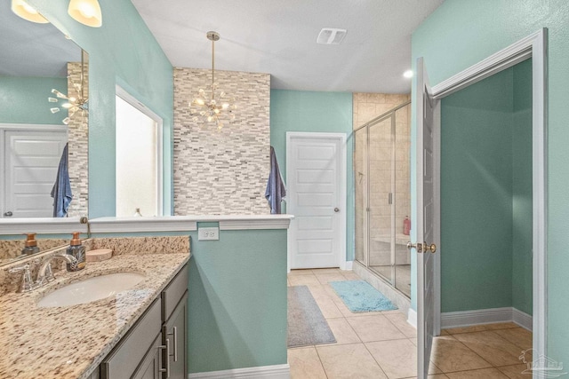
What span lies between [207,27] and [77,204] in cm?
196

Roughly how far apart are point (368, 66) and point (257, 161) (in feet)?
6.07

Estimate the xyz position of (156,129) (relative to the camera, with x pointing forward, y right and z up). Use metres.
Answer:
(3.14, -1.52, 0.72)

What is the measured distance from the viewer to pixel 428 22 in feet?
7.52

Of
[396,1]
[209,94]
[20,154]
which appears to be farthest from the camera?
[209,94]

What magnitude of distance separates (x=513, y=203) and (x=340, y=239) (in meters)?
2.23

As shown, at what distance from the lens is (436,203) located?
7.57 feet

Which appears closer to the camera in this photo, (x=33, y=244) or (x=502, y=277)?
(x=33, y=244)

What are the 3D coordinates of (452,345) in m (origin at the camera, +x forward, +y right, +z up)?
(2.17, 1.39, -1.29)

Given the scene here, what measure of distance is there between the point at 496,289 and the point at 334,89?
319cm

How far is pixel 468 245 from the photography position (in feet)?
7.97

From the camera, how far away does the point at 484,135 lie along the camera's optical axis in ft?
8.04

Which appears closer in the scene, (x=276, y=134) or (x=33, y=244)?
(x=33, y=244)

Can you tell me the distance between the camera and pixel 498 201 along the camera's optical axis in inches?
97.0

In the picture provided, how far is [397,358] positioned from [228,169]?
2.69 m

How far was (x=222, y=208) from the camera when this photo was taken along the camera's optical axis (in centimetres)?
347

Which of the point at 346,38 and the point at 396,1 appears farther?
the point at 346,38

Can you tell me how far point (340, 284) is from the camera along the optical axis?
11.5ft

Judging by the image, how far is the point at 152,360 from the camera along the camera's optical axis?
3.51 ft

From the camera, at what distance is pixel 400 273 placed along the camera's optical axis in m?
2.99

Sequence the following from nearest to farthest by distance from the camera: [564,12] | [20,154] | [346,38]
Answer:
1. [20,154]
2. [564,12]
3. [346,38]

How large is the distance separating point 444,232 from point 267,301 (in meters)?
1.72

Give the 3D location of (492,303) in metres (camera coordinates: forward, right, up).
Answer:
(2.48, 1.97, -1.08)
